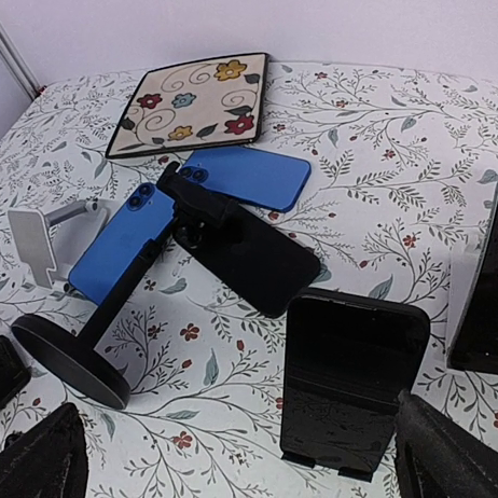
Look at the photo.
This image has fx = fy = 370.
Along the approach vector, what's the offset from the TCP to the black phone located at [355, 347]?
The black phone located at [355, 347]: 67 millimeters.
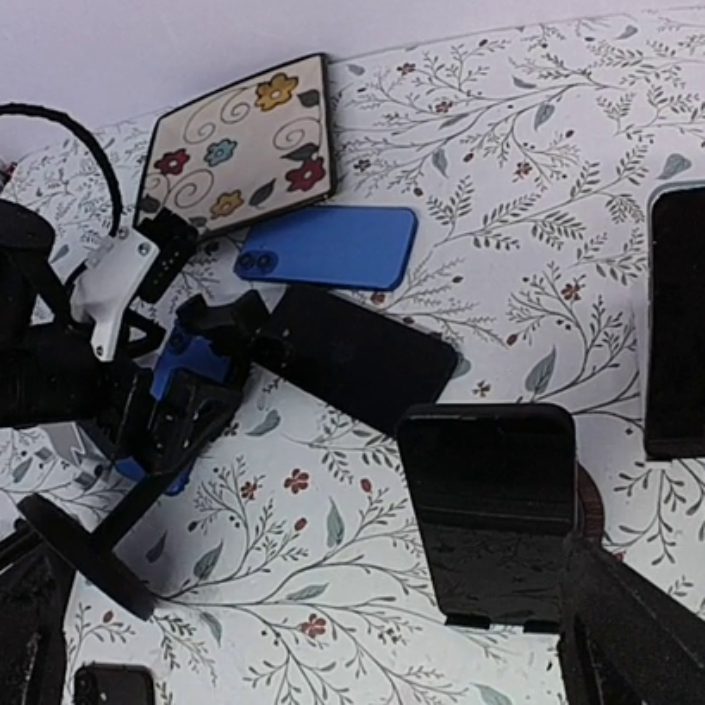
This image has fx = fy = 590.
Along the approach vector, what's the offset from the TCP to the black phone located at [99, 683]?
The black phone located at [99, 683]: 123 millimeters.
